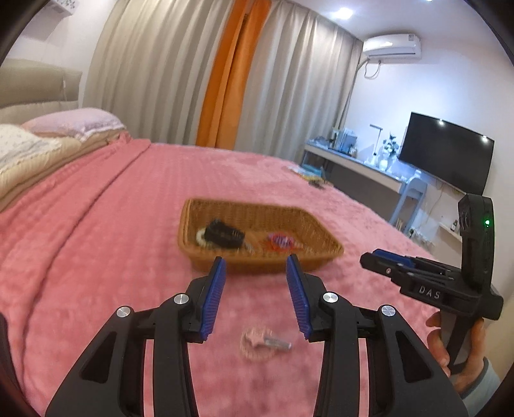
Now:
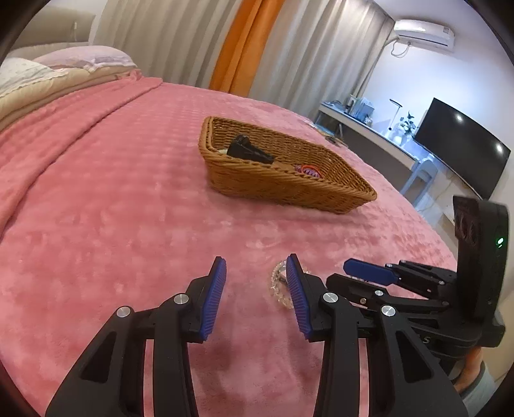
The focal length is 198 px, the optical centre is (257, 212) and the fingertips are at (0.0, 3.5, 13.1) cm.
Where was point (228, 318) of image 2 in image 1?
[206, 368]
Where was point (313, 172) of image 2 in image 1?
[283, 239]
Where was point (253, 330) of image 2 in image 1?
[224, 375]
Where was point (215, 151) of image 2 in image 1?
[191, 244]
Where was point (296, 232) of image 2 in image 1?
[265, 299]
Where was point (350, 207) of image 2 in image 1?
[317, 266]
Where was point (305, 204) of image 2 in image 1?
[275, 271]
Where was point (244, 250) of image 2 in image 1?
[221, 319]
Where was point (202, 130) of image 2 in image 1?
[181, 218]
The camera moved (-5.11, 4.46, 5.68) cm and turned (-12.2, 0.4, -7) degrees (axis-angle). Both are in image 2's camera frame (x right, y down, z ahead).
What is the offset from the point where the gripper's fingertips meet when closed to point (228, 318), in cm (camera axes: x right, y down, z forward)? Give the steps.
Match in image 1: (206, 368)
Lens distortion: too large to triangulate
Depth by eye ≈ 13.2 cm
Right of the camera ≈ -2.1 cm
Down from the camera ≈ 7.9 cm
Offset = (right, down, depth) − fingertips = (-2.1, 7.9, 13.2) − (0.0, 3.5, 13.1) = (-2.1, 4.4, 0.1) cm
If I closed now, would that point be between the fingertips? no
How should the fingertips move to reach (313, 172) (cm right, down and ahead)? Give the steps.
Match in image 1: (283, 239)
Lens distortion: too large to triangulate
Depth by eye ≈ 32.8 cm
Right of the camera ≈ 9.8 cm
Down from the camera ≈ -6.9 cm
Offset = (right, down, depth) − fingertips = (9.8, -6.9, 32.8) − (0.0, 3.5, 13.1) = (9.8, -10.4, 19.7) cm
If I closed now, would that point be between the fingertips? no
